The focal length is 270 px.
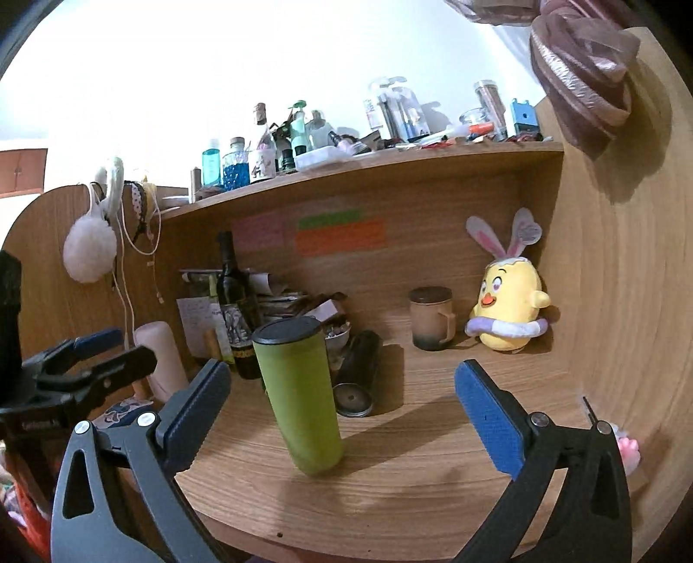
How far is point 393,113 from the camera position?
459 millimetres

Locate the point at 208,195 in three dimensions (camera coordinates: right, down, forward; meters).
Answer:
(-0.249, -0.171, 0.437)

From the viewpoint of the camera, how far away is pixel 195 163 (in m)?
0.646

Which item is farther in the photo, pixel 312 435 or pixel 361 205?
pixel 361 205

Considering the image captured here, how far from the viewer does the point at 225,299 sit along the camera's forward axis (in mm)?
469

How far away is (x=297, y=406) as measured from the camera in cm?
22.0

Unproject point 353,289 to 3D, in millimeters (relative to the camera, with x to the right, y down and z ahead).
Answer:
(29, 5, 614)

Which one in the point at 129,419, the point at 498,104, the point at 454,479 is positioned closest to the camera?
the point at 454,479

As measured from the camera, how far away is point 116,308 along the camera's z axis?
36.9 cm

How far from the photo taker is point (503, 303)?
402 mm

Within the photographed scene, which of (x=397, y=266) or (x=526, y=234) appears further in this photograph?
(x=397, y=266)

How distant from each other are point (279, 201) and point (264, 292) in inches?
7.49

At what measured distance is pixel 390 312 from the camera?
0.606m

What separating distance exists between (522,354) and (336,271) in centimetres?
43.9

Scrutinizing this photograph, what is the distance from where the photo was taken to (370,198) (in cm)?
55.5

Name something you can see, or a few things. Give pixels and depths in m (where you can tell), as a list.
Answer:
- lidded mug (431, 318): 0.491 m
- pink-tipped pen (624, 446)
- black tumbler (357, 373): 0.375 m

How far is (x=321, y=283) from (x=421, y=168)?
35.2cm

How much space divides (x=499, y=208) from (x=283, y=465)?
609 mm
